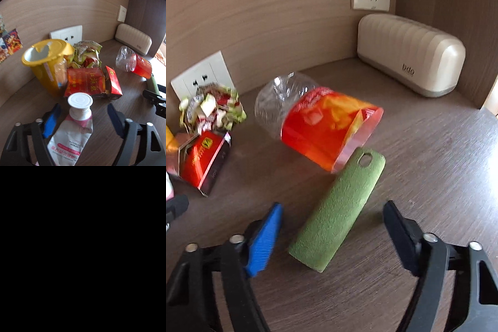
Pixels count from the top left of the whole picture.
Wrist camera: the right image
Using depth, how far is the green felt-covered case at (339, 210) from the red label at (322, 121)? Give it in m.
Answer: 0.062
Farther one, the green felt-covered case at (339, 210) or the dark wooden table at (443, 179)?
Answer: dark wooden table
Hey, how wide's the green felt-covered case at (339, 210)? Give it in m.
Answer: 0.025
